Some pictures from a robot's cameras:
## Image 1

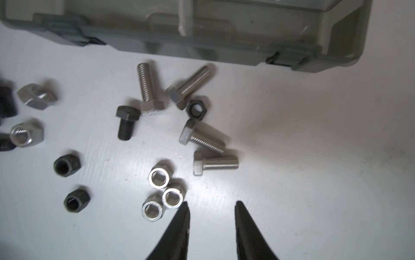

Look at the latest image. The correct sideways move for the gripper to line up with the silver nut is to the left.
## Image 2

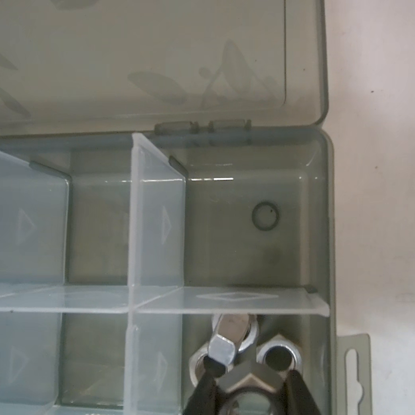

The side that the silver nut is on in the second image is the right.
